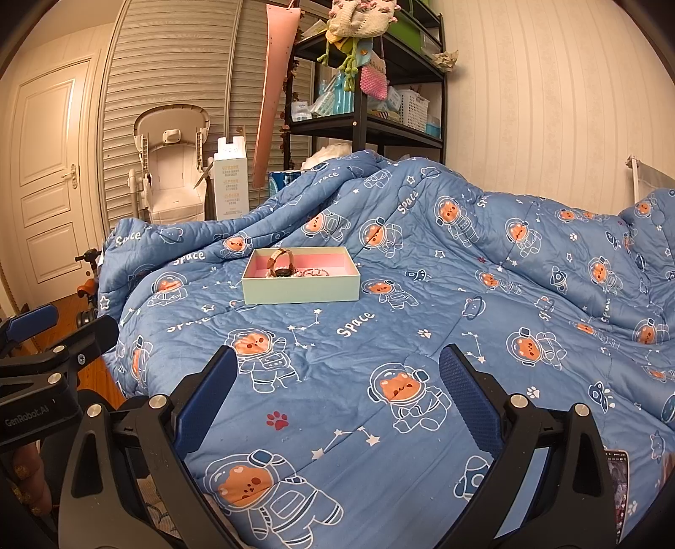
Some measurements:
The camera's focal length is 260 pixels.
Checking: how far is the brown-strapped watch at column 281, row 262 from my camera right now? 0.542 metres.
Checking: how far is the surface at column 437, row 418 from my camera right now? 0.228 metres.
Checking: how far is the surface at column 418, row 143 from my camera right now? 1.258 metres.
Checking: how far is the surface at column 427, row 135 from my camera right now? 1.170 metres.
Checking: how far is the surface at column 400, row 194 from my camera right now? 0.597 metres.
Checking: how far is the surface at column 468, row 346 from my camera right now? 0.337 metres.
